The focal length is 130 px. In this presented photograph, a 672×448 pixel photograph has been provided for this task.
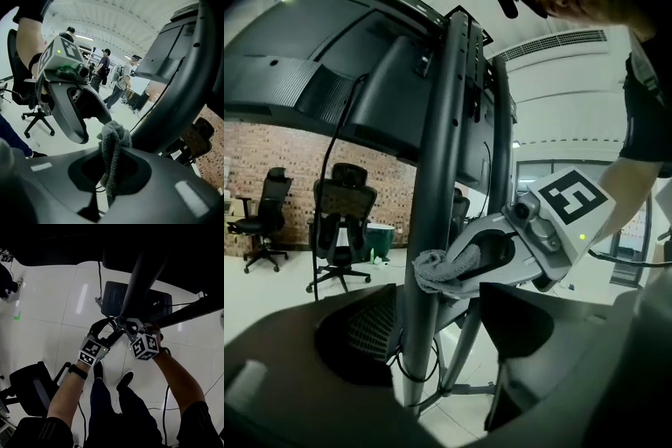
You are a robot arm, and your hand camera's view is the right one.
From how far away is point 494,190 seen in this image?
0.314 metres

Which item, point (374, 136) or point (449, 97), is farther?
point (374, 136)

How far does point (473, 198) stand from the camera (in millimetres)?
4149

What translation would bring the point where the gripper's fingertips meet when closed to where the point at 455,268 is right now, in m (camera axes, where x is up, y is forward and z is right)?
(0.011, 0.003, 0.006)

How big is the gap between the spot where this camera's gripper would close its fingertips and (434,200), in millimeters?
92

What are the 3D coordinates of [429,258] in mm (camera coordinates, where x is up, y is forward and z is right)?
(-33, 122, -17)

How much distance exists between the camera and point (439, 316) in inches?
12.67

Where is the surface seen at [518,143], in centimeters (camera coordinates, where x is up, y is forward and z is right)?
(161.0, 228.1, 145.1)

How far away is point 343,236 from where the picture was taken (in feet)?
3.194

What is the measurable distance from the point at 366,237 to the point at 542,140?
4009 mm

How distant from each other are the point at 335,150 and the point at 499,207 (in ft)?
8.860

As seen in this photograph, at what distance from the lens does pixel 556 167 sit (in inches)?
108.35

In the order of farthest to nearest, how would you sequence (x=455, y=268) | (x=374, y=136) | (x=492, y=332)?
(x=374, y=136), (x=455, y=268), (x=492, y=332)

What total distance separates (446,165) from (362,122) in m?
0.149

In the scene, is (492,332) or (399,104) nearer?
(492,332)

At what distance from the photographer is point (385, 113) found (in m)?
0.162

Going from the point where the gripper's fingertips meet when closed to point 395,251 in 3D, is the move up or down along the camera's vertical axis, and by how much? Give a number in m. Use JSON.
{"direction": "down", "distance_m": 0.518}

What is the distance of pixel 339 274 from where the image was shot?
1.119 m

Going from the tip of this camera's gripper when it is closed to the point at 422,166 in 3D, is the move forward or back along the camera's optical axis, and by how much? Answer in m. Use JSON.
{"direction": "forward", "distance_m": 0.044}

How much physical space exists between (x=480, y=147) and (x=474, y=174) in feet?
0.340

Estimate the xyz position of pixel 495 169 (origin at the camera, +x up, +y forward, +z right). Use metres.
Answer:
(0.135, 0.307, 0.120)

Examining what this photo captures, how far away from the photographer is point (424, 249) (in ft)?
0.530

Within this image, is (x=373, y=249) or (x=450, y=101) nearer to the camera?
(x=450, y=101)

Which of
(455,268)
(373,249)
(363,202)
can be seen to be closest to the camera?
(455,268)

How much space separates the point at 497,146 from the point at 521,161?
156.99 inches

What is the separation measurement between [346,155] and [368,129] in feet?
8.340

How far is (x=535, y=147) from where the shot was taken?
9.107ft
